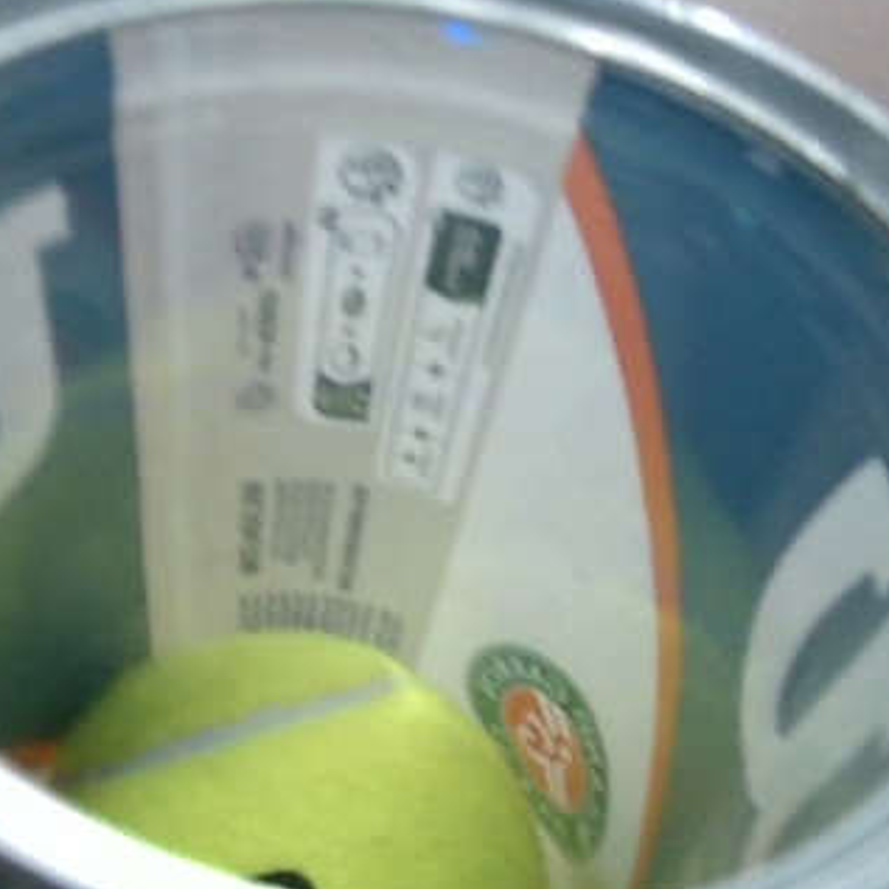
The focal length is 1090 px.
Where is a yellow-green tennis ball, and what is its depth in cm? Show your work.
Pixel: (307, 772)
Edges: (96, 702), (533, 825)
Span in the image = √((533 − 96)² + (825 − 702)²) = 454 px
Actual span ≈ 8.0 cm
Distance = focal length × actual span ÷ span in the image = 1090 × 8.0 ÷ 454 = 19.2 cm
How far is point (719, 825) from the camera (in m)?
0.149
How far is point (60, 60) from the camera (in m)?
0.128
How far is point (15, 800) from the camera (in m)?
0.071
